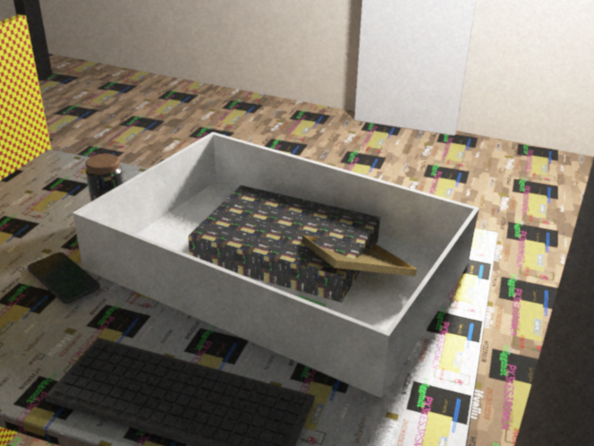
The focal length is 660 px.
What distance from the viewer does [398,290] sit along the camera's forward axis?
1.18 m

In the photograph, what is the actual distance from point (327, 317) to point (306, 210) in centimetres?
38.0

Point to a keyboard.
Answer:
(186, 402)

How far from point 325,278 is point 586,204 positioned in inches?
19.78

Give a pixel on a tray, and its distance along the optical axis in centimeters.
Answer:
[368,257], 119.8 centimeters

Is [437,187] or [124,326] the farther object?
[437,187]

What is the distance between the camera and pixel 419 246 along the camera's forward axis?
1296 millimetres

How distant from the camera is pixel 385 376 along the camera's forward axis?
0.95 m

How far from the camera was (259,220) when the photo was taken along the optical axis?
1260 mm

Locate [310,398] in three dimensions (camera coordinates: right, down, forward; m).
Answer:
(0.020, 0.250, 0.947)

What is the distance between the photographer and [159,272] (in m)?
1.11

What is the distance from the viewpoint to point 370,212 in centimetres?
131.9

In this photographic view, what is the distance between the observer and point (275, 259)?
3.798ft

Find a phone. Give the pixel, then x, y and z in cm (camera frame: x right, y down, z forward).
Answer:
[63,278], at (-41.3, 9.7, 118.5)

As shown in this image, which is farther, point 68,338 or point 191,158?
point 191,158

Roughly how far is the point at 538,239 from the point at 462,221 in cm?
147.1

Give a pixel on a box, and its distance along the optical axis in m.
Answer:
(275, 244), 1.192 m

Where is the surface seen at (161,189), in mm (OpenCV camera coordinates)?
(-274, -68, 1344)

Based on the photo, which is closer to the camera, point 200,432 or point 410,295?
point 200,432

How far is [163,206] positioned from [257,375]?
497 millimetres

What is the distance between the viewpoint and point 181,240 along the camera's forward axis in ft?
4.27
